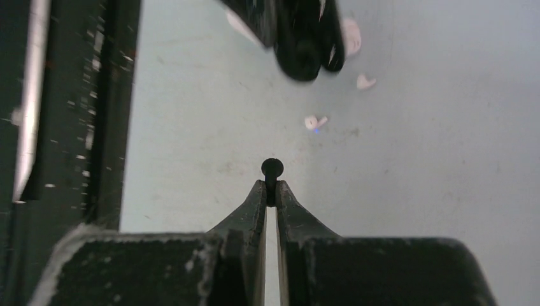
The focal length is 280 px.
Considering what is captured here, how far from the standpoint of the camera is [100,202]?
11.22 inches

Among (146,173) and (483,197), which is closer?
(146,173)

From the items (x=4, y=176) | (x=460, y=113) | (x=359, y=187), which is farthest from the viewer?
(x=460, y=113)

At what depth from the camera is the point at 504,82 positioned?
0.425 metres

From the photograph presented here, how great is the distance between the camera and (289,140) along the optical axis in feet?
1.098

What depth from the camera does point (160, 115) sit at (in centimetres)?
29.6

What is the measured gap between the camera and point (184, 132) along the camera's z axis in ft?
0.994

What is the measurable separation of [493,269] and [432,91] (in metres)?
0.300

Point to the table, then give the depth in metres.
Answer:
(433, 190), 0.393 metres

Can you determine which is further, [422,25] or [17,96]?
[422,25]

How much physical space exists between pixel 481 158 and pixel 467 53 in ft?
0.522

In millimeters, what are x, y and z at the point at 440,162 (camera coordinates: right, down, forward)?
(244, 13, 395)

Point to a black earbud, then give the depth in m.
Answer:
[272,167], 0.151 m

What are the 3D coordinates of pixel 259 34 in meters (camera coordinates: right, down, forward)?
(-0.009, -0.081, 0.186)

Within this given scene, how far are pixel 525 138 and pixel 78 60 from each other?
0.631 metres

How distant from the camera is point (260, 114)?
0.324 meters

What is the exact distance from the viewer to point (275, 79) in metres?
0.329

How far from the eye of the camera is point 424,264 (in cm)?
3.2

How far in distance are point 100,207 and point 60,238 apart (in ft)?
0.147
